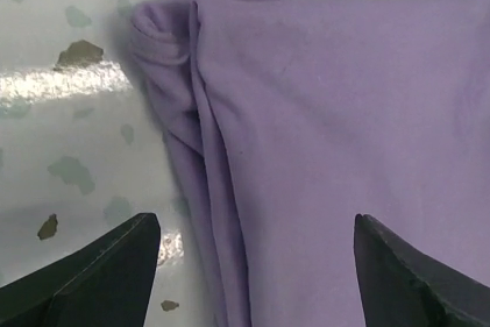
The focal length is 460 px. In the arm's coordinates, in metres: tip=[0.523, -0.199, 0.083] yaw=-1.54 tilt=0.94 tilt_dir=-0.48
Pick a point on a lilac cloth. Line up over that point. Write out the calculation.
Lilac cloth: pixel (312, 113)
Going straight down, the gripper lands at: (175, 193)
Offset right in the image ~ 0.056 m
Offset up in the image ~ 0.036 m
Image right, in the arm's axes = (cos(yaw), sin(yaw)) = (cos(-1.54), sin(-1.54)) = (0.031, -1.000)
Image up, in the arm's axes = (-sin(yaw), cos(yaw)) = (1.000, 0.031)
Move = offset right * image right + offset up * image up = 0.056 * (0.031, -1.000) + 0.036 * (1.000, 0.031) = (0.038, -0.055) m
Goal = tip + move = (0.523, -0.199) + (0.038, -0.055) = (0.561, -0.254) m
Length of the move = sqrt(0.038**2 + (-0.055)**2) = 0.067 m
Lined up before the move (within 0.02 m)? 0.067 >= 0.02, so no
